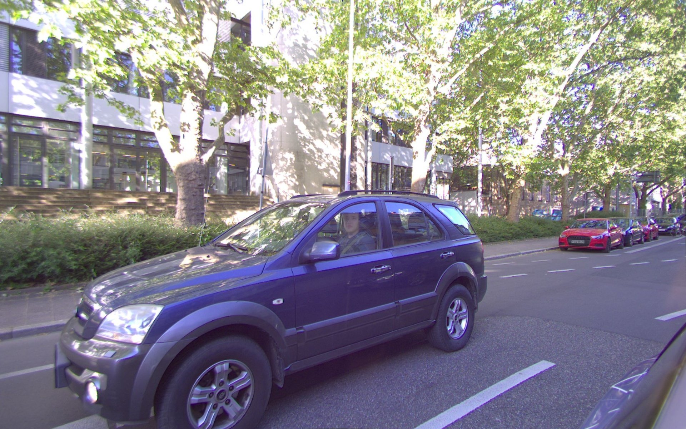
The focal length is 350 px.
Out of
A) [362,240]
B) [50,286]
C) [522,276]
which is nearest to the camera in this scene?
[362,240]

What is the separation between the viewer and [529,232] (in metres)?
19.2

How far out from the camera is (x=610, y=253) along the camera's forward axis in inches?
538

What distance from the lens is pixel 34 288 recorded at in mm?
6149

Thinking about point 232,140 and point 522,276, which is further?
point 232,140

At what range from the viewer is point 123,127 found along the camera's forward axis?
1829 cm

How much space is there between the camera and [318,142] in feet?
65.9

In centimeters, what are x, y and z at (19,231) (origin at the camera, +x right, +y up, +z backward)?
(-570, -37, -634)

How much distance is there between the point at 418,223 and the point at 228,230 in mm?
2145

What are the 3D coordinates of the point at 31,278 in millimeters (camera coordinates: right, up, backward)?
(-5523, -1185, -6387)

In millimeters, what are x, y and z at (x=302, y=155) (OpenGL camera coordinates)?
(-1983, 2874, -19353)

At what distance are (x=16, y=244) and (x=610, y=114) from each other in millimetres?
34874

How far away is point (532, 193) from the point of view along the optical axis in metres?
56.8

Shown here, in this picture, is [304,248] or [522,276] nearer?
[304,248]

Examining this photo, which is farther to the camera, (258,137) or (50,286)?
(258,137)

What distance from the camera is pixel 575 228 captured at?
605 inches

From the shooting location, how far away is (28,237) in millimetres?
6333

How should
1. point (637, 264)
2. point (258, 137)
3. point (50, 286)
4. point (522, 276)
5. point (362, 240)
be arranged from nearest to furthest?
point (362, 240) → point (50, 286) → point (522, 276) → point (637, 264) → point (258, 137)

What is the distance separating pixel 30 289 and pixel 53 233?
957 millimetres

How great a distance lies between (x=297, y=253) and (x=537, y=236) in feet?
63.2

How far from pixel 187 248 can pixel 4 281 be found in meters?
5.19

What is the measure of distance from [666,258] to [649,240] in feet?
36.1

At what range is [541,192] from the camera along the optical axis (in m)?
58.7
